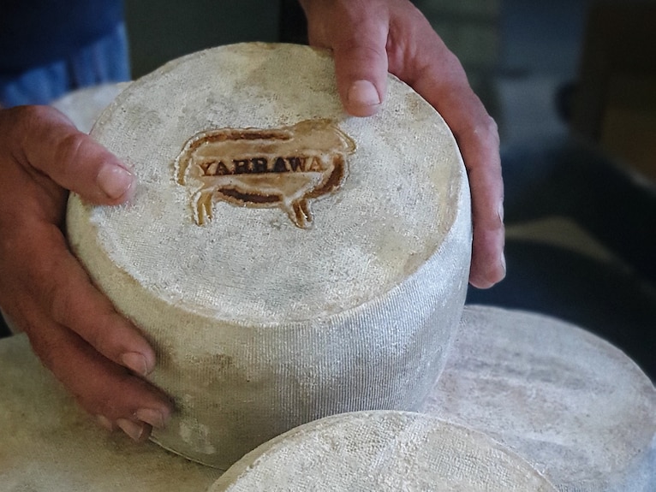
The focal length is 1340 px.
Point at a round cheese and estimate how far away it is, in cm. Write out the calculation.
Pixel: (279, 242)
Endpoints: (193, 54), (354, 410)
Size in the image = √((354 - 193)² + (410 - 54)²) = 391 px
Actual size ≈ 19.5 cm
Distance = focal length × actual size / size in the image = 1340 × 19.5 / 391 = 66.8 cm
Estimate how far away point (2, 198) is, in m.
0.719
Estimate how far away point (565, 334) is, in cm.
82.9
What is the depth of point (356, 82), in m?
0.710
